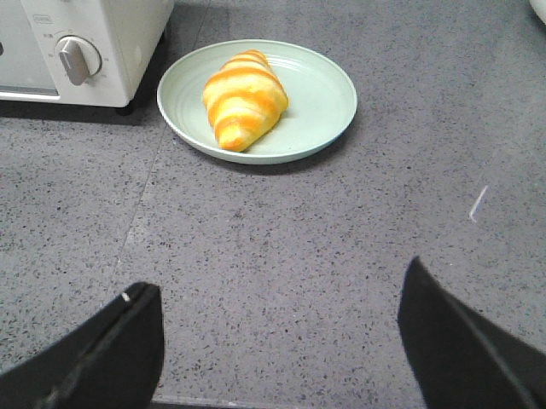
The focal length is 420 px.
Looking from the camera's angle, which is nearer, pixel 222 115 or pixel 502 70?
pixel 222 115

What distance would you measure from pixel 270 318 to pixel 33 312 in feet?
0.521

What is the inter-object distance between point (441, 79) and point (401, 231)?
24.3 centimetres

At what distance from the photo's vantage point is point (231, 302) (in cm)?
29.4

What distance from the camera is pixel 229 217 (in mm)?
345

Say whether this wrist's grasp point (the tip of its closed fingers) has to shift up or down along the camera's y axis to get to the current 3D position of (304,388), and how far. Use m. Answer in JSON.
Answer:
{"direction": "down", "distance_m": 0.087}

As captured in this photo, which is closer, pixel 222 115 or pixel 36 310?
pixel 36 310

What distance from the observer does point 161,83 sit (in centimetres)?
41.7

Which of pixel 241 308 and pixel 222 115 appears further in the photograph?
pixel 222 115

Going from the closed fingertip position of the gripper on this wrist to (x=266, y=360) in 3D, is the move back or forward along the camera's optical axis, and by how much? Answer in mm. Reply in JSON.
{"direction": "forward", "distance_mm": 152}

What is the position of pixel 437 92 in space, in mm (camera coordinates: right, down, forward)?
(188, -115, 477)

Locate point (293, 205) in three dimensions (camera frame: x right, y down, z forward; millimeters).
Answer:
(20, 10, 356)

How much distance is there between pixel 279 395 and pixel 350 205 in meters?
0.165

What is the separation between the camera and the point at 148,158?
0.388 meters

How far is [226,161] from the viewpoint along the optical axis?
1.277 feet

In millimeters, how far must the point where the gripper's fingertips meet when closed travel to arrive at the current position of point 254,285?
191

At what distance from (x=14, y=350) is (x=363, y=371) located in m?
0.220

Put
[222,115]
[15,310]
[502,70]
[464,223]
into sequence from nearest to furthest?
1. [15,310]
2. [464,223]
3. [222,115]
4. [502,70]

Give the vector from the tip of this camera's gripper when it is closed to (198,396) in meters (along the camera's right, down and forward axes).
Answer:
(-0.046, 0.089, 0.137)

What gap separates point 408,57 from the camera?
0.525 m

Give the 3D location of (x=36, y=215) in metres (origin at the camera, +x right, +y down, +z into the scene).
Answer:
(-0.187, 0.016, 0.339)

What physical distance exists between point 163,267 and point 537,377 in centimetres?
27.4

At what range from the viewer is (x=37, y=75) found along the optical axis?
0.373 meters

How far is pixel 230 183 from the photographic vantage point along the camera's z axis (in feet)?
1.216

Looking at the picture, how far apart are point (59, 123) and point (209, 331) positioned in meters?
0.265

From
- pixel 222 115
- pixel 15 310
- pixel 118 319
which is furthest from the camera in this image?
pixel 222 115

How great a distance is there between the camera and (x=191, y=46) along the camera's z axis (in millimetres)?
523
